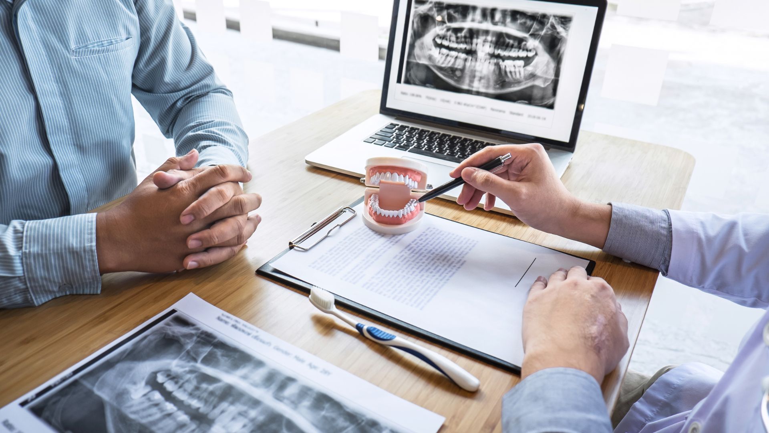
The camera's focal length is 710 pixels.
Question: Give me the range from the camera to the black clipboard at (374, 313). (Unit: centimeters) Answer in a sentence.
Answer: The estimated depth of the black clipboard at (374, 313) from the camera is 68.1 centimeters.

Question: What's the distance to the shirt cuff at (61, 257) from the camera position? (Unit: centimeters) Answer in a sentence.
Answer: From where the picture was taken, the shirt cuff at (61, 257) is about 69.7 centimeters away.

Question: For my depth test, please say which of the toothbrush at (396, 341) and the laptop keyboard at (426, 142) is the farther object. Answer in a sentence.
Answer: As for the toothbrush at (396, 341) and the laptop keyboard at (426, 142), the farther away is the laptop keyboard.

Question: Depth reading at the black pen at (460, 180)? (Unit: centimeters) Answer in a sentence.
Answer: The distance between the lens and the black pen at (460, 180) is 80.8 centimeters.

Question: Checking: how far is the printed document at (433, 277) from my camera right now? (Unit: centimeters) Answer in a sentence.
Answer: The z-distance from the camera to the printed document at (433, 277) is 73.6 centimeters.

Question: Tell me how far into the scene the point at (147, 8) sits, measured from the camera. (Unit: centimeters) Answer in a sentence.
Answer: The photo places the point at (147, 8) at a depth of 97.3 centimeters.

Question: So how far is the black clipboard at (374, 313) from the laptop keyboard at (426, 142)? (Unit: centimeters) Answer in a sentence.
Answer: The actual distance between the black clipboard at (374, 313) and the laptop keyboard at (426, 142) is close to 40.7 centimeters.

Question: Distance, the black pen at (460, 180) to the toothbrush at (396, 341)? (Unit: centimeters) Answer in a sentence.
Answer: Going straight from the black pen at (460, 180) to the toothbrush at (396, 341) covers 24.1 centimeters.

